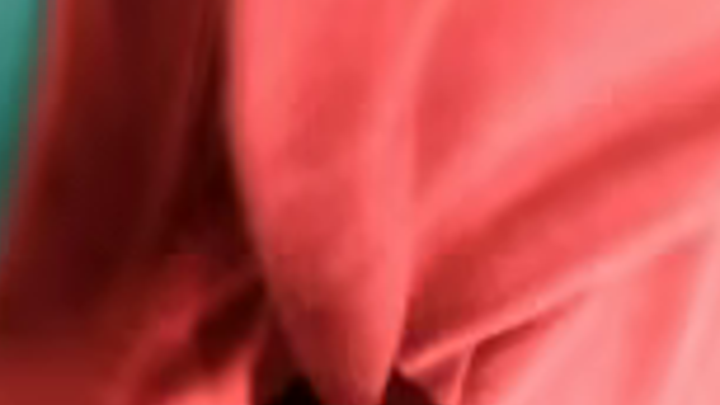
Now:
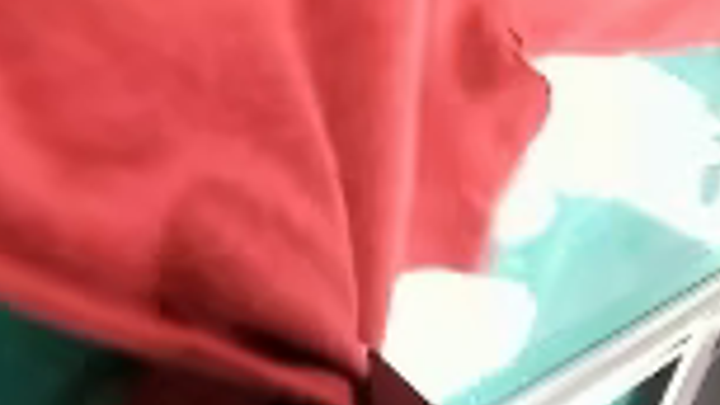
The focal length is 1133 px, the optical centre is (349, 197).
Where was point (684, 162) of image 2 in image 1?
out of view
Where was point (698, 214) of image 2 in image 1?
out of view
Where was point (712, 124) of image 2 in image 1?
out of view
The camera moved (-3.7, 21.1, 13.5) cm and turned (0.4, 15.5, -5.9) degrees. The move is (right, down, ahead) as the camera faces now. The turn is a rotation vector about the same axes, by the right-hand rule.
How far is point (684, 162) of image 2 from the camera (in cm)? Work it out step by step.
In image 1: out of view, so can't triangulate
Estimated depth ≈ 49.0 cm
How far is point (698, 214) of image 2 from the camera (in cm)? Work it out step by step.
In image 1: out of view, so can't triangulate
Estimated depth ≈ 54.6 cm
